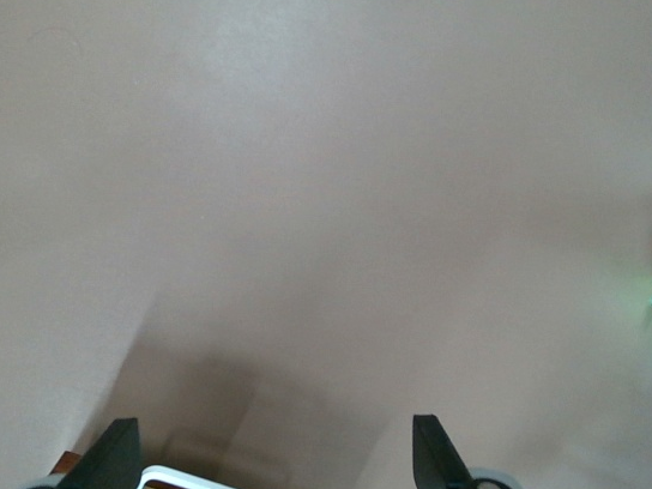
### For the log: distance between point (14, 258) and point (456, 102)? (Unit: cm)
approximately 54.9cm

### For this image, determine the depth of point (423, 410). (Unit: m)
approximately 0.633m

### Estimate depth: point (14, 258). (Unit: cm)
approximately 51.5cm

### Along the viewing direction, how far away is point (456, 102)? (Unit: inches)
approximately 22.3in

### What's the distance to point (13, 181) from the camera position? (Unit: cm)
approximately 50.1cm

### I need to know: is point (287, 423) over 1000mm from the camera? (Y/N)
N

